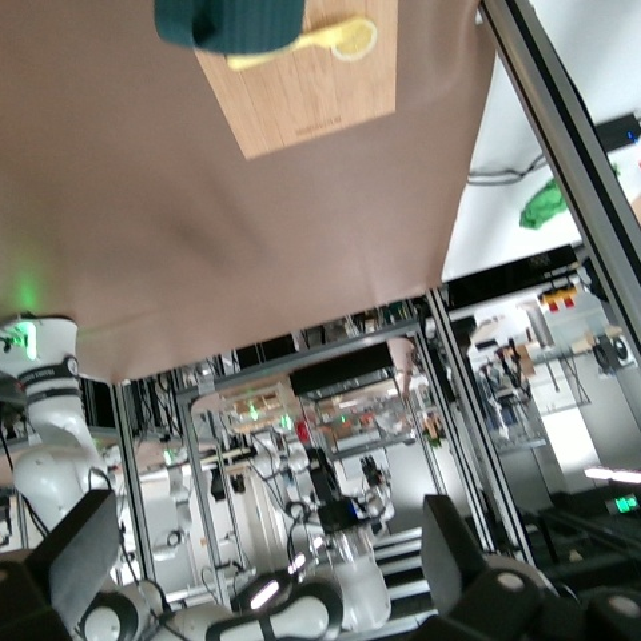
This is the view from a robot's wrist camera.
How far are the gripper fingertips from the cup @ <230, 26>?
A) 5.6 cm B) 11.1 cm C) 22.3 cm D) 44.6 cm
C) 22.3 cm
